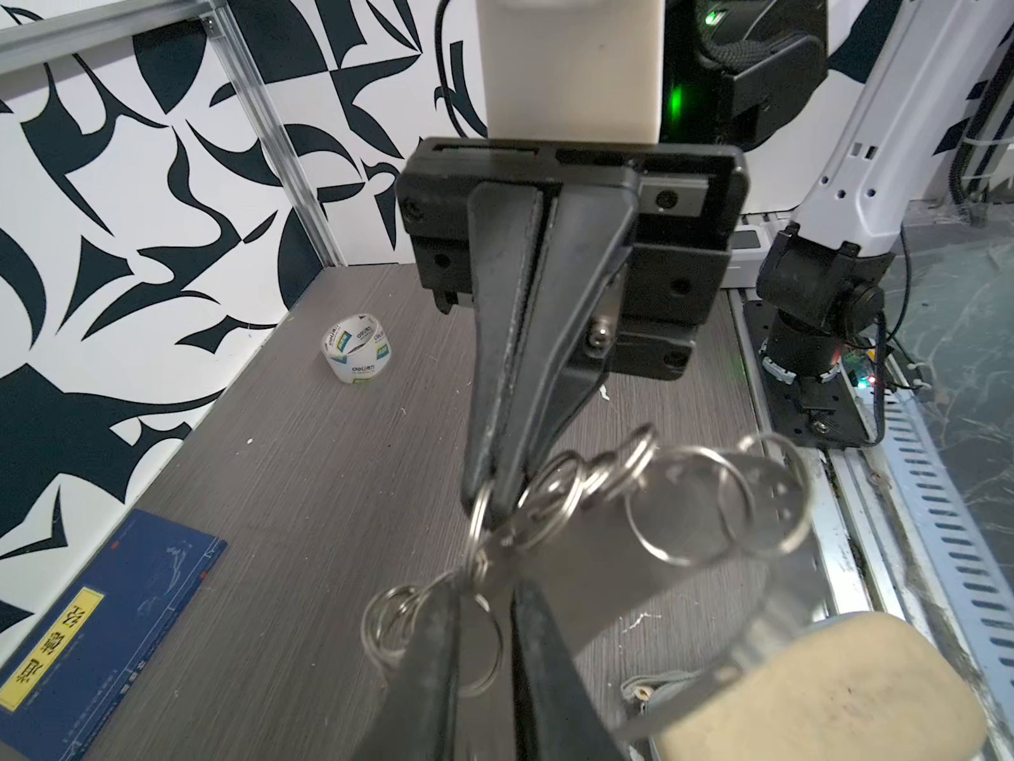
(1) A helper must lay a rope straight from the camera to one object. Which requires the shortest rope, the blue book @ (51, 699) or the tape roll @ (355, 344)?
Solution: the blue book
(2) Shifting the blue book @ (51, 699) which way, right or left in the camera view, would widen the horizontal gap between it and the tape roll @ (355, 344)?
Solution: left
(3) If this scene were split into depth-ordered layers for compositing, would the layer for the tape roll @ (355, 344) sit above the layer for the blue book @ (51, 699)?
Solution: no
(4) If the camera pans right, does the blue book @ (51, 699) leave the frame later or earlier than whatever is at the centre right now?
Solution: earlier
